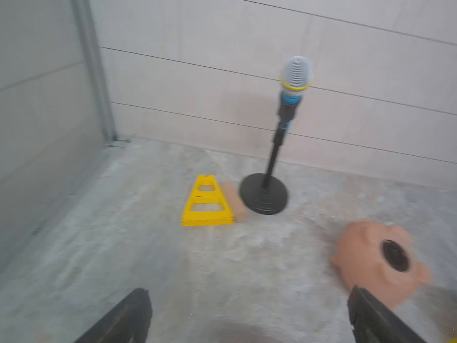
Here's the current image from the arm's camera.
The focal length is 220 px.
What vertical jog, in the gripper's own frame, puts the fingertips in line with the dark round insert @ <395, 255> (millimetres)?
157 mm down.

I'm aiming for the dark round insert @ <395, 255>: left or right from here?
Right.

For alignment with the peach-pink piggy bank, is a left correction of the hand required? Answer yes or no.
No.

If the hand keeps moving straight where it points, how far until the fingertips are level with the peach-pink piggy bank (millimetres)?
157 mm.

